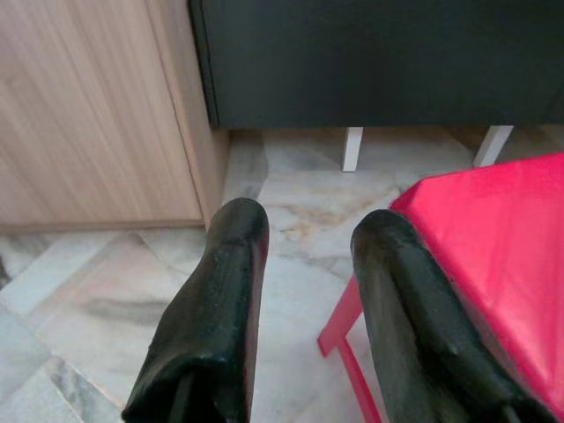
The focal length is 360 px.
pixel of the stool: (493,229)
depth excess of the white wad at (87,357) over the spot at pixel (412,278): not in view
